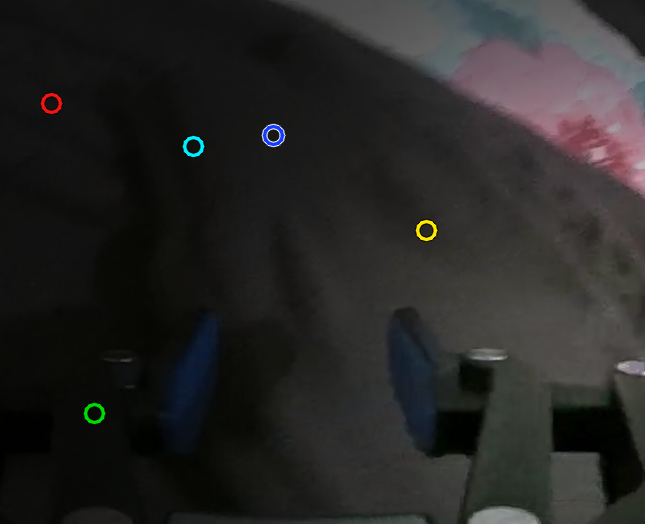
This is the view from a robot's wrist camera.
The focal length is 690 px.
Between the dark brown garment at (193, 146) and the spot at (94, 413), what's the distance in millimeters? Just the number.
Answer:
141
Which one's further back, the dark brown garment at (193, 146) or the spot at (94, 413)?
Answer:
dark brown garment at (193, 146)
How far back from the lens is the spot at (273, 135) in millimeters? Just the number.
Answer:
226
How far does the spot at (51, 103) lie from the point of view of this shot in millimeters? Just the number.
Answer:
223
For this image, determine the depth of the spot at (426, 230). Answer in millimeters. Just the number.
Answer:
227
